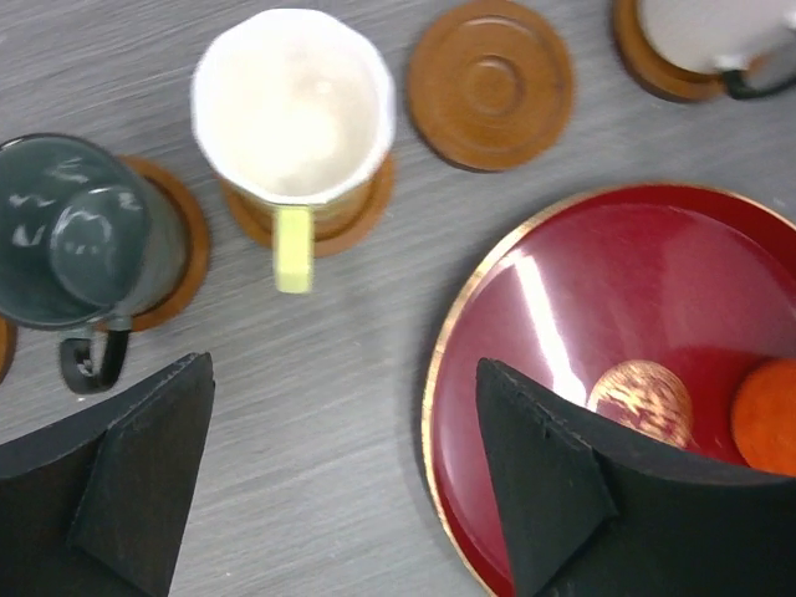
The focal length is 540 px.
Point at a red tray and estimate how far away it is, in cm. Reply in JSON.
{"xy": [661, 274], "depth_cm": 35.5}
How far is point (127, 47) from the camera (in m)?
0.337
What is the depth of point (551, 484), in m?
0.094
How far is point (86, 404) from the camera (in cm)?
33.8
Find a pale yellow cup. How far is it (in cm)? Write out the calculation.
Location: (291, 83)
Edges: (228, 182), (393, 91)
Span in pixels = √((393 - 228)² + (182 - 91)²) = 188 px
Physical span ≈ 7.9 cm
Distance from the camera = focal length · physical span / span in pixels = 540 · 7.9 / 188 = 22.7 cm
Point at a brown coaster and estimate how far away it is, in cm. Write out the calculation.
Location: (489, 77)
Edges: (408, 85), (573, 85)
Span in pixels = 573 - 408 = 165 px
Physical span ≈ 10.7 cm
Distance from the camera = focal length · physical span / span in pixels = 540 · 10.7 / 165 = 35.0 cm
